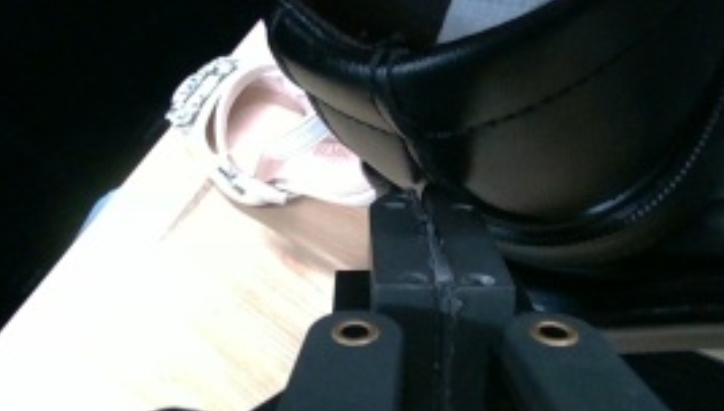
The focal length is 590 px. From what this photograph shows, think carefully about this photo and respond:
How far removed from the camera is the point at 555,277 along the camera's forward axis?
0.475 feet

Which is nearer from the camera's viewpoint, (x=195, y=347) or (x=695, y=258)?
(x=695, y=258)

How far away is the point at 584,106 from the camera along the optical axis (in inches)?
4.35

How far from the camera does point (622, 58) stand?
10.5cm

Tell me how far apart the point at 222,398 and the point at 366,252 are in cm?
10.6

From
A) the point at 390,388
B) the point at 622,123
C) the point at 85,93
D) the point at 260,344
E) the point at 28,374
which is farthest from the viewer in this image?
the point at 85,93

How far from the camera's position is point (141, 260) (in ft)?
1.25

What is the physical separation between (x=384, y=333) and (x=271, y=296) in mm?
263

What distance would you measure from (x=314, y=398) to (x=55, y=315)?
0.39m

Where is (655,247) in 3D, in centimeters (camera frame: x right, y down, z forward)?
(7.1, 1.0, 14.1)

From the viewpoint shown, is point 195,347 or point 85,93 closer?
point 195,347

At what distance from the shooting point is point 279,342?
309 millimetres

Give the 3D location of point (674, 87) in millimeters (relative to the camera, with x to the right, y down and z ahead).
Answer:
(62, -23, 116)

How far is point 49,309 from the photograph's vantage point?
15.47 inches

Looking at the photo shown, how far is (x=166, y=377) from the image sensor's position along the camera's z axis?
32.7 centimetres

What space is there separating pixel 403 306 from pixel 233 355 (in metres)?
0.26

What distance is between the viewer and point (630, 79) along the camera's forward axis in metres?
0.11

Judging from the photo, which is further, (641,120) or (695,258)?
(695,258)

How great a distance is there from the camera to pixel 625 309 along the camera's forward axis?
14.3 cm

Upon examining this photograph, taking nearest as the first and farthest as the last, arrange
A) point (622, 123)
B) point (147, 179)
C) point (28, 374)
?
1. point (622, 123)
2. point (28, 374)
3. point (147, 179)

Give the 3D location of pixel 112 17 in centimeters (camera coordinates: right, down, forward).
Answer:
(-41.1, -31.0, 97.3)

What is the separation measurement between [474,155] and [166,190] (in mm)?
333

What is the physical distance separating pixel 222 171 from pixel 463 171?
0.903 feet
